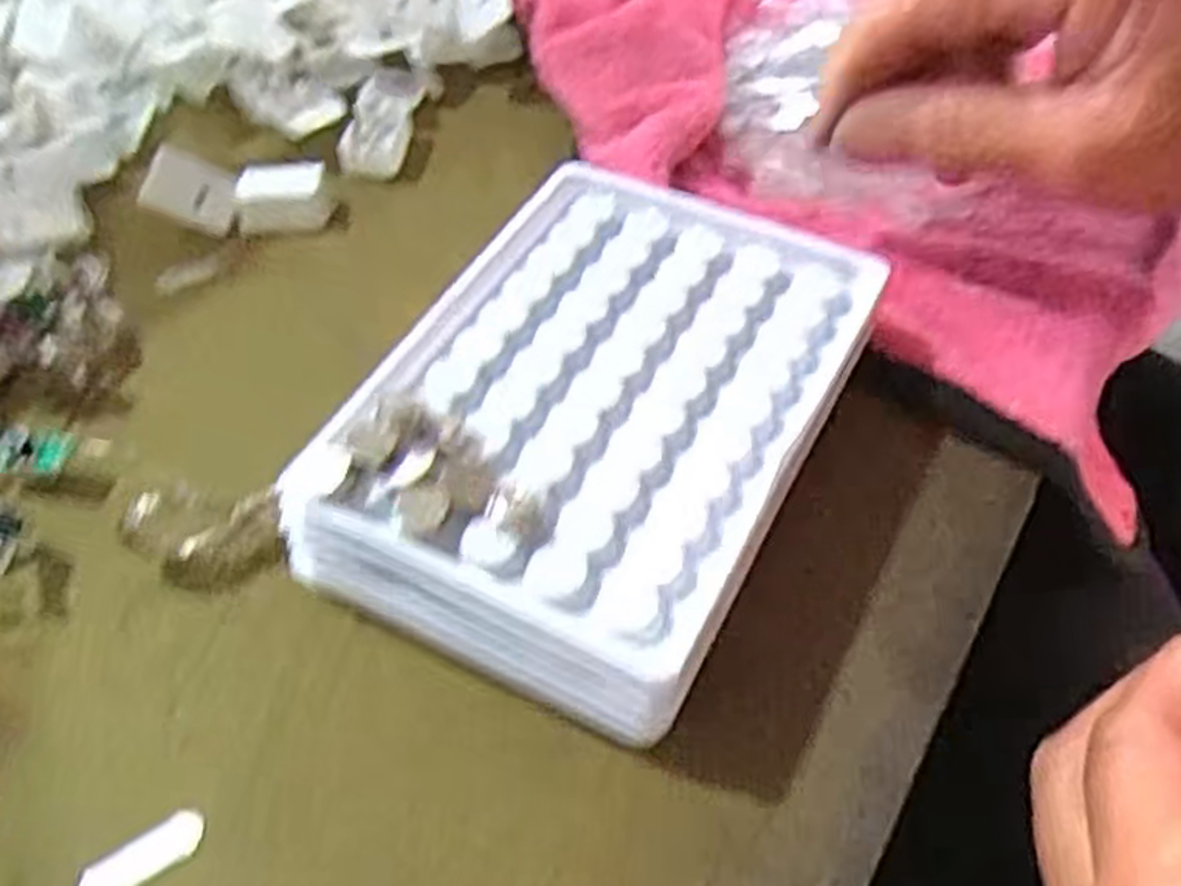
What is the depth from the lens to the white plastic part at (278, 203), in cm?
32.4
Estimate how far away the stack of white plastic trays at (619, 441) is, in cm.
25.4
